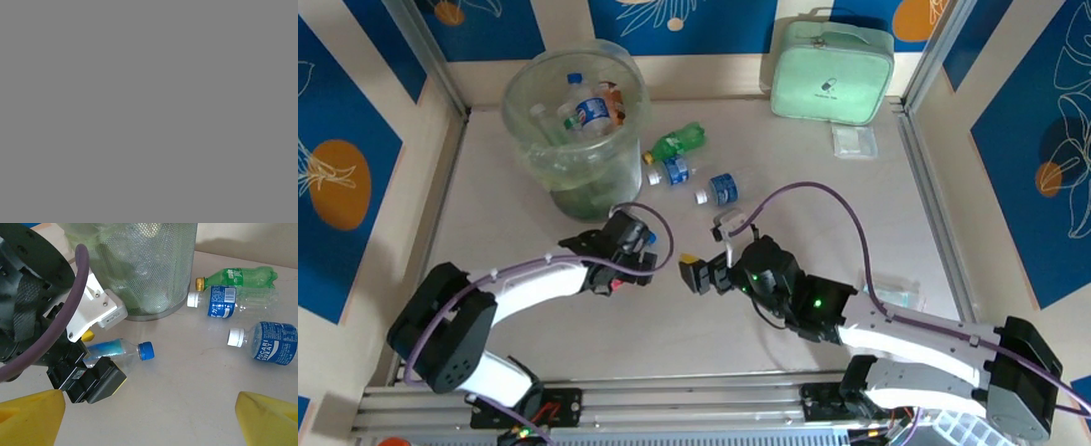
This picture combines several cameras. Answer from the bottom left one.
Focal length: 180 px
Is the blue-labelled bottle located at <223, 301> left or right of the gripper, and by how much? Reply in plain English.
My estimate is 136 mm right.
need to line up on the green bottle located at <242, 276>, how much each way
Reply in plain English.
Approximately 189 mm right and 12 mm up.
How much farther forward along the gripper's pointing direction is the Pocari Sweat bottle located at <272, 339> than the fingertips? Reply in plain English.
164 mm from the fingertips.
Checking alignment with the Pocari Sweat bottle located at <272, 339>: does the arm go left or right? Reply in plain English.
Right.
Distance the end effector must still advance to draw even with the blue-labelled bottle located at <223, 301>? Reply in plain English.
Close to 262 mm.
